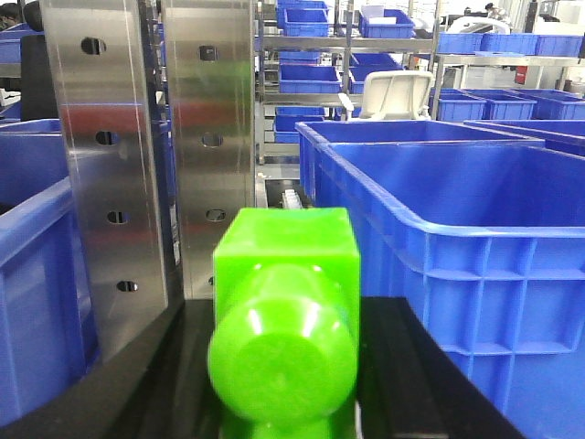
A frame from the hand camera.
Pixel (447, 248) closer than 0.6 m to the lens?
yes
Relative to the camera, is pixel (75, 98) farther off than pixel (370, 311)?
yes
Range to pixel (532, 301)?
0.268 m
Say the depth of pixel (104, 137).
0.240 m
the depth at pixel (340, 257)?
0.092 m
Tell me how far into the scene pixel (367, 184) sits, measured from the camera.
0.364 m
need distance pixel (104, 137) to pixel (340, 257)
0.187 m
